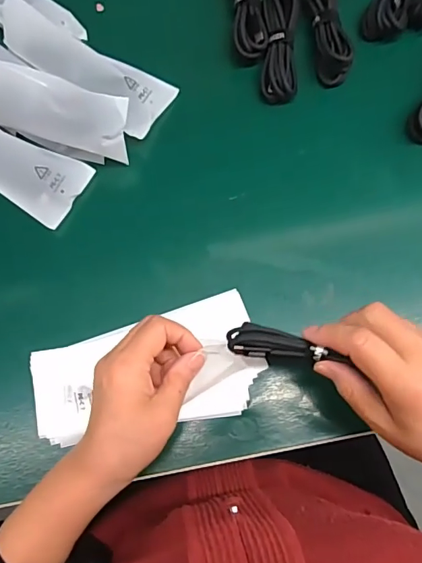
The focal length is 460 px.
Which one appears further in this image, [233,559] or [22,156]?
[22,156]

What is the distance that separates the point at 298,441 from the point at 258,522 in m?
0.134

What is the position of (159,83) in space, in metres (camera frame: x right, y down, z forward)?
(-0.047, -0.173, 0.436)

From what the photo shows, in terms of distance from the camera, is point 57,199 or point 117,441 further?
point 57,199

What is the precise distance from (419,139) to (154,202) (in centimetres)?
23.5

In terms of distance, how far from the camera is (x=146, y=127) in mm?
422

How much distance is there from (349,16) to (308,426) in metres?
0.377

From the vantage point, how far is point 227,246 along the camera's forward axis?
0.410m

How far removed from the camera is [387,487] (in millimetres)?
464

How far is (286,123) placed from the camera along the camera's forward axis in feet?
1.423

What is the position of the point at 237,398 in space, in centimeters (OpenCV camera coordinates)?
(2.1, 9.4, 36.4)

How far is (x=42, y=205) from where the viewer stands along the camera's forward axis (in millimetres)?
402

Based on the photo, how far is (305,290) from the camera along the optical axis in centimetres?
40.0

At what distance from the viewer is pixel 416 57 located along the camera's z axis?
0.462 metres

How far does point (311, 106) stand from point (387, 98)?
67 millimetres

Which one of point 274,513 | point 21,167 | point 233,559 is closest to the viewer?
point 233,559

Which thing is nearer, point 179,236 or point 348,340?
point 348,340

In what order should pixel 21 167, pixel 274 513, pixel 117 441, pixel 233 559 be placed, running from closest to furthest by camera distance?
1. pixel 233 559
2. pixel 274 513
3. pixel 117 441
4. pixel 21 167

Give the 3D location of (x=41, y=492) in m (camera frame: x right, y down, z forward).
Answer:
(-0.117, 0.145, 0.296)

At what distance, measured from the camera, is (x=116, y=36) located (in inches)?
18.43

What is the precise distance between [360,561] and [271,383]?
0.571 ft

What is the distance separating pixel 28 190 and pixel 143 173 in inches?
3.94

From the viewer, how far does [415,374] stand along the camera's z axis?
0.279 meters
